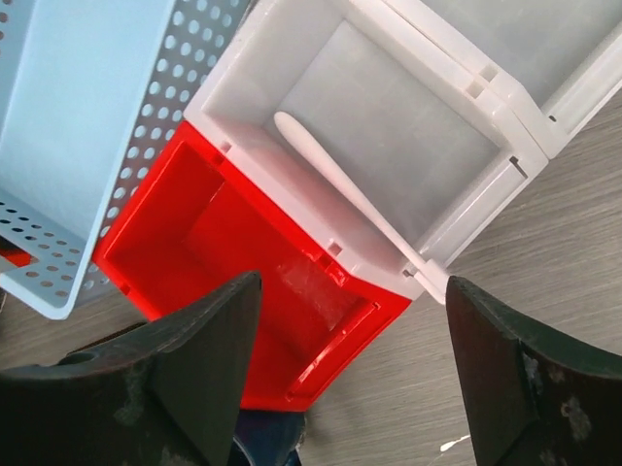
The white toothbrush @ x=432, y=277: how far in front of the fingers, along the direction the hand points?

Around 5.5 centimeters

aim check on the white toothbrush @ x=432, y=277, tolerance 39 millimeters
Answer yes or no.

No

